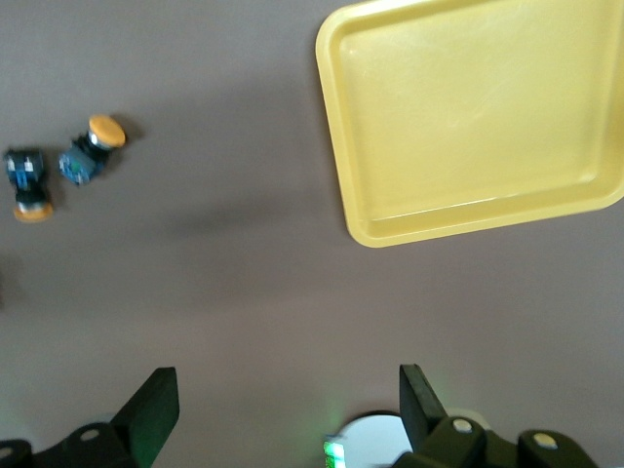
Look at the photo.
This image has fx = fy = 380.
<question>Hand placement for shoving the yellow-capped button at [104, 127] away from the gripper: right or left side of it, from the camera's view?
A) left B) right</question>
<answer>B) right</answer>
<question>Is the yellow tray at [475, 111] most distant from the left or right edge of the photo?
A) right B) left</question>
<answer>B) left</answer>
